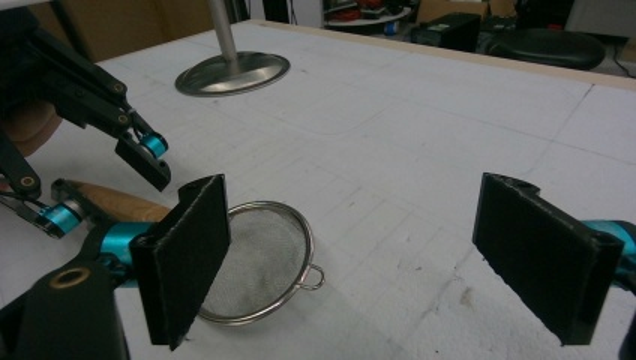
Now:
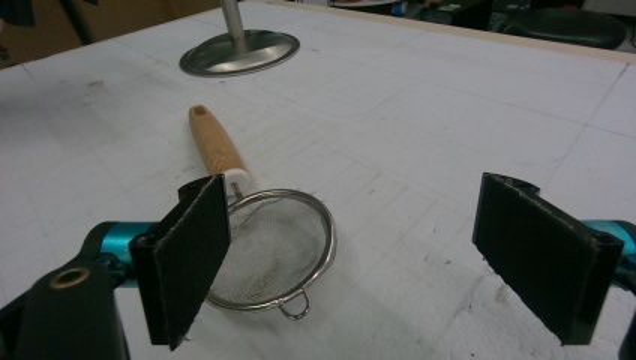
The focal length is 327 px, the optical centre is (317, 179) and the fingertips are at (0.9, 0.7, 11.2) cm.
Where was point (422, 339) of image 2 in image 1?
[392, 338]
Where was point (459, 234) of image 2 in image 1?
[431, 243]
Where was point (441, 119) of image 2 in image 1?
[419, 136]
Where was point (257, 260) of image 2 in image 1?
[242, 271]
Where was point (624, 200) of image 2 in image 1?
[582, 209]
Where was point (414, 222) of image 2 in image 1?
[390, 232]
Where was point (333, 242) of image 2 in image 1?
[313, 251]
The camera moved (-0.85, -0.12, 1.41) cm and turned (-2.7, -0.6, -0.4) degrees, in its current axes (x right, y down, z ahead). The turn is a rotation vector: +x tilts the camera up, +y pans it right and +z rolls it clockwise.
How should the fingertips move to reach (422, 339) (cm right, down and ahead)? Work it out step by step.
Same point in image 1: (392, 338)
Lens distortion: small
Corrected for the turn = (392, 338) rotated by (2.7, 0.6, 0.4) degrees = (393, 320)
Parallax in x = 393 - 422 = -29 px
Pixels from centre = 393 - 317 = 76 px
Depth = (focal length × move right - pixels from centre × move ahead) / parallax = (327 × (-0.85) - 76 × 1.41) / (-29) = (-277.95 - 107.16) / (-29) = -385.11 / (-29) = 13.3 cm
Right of the camera = (x - centre x) × depth / focal length = (422 - 317) × 13.3 / 327 = 4.3 cm
Down from the camera = (y - centre y) × depth / focal length = (339 - 179) × 13.3 / 327 = 6.5 cm
Offset = (right, down, depth) - fingertips = (4.3, 6.5, 13.3) - (0.9, 0.7, 11.2) = (3.4, 5.8, 2.1) cm
Would closing now pinch that exact spot? no
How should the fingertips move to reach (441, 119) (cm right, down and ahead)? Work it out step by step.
Same point in image 1: (419, 136)
Lens distortion: small
Corrected for the turn = (419, 136) rotated by (2.7, 0.6, 0.4) degrees = (424, 121)
Parallax in x = 424 - 441 = -17 px
Pixels from centre = 424 - 317 = 107 px
Depth = (focal length × move right - pixels from centre × move ahead) / parallax = (327 × (-0.85) - 107 × 1.41) / (-17) = (-277.95 - 150.87) / (-17) = -428.82 / (-17) = 25.2 cm
Right of the camera = (x - centre x) × depth / focal length = (441 - 317) × 25.2 / 327 = 9.6 cm
Down from the camera = (y - centre y) × depth / focal length = (119 - 179) × 25.2 / 327 = -4.6 cm
Offset = (right, down, depth) - fingertips = (9.6, -4.6, 25.2) - (0.9, 0.7, 11.2) = (8.7, -5.3, 14.0) cm
Would closing now pinch that exact spot? no
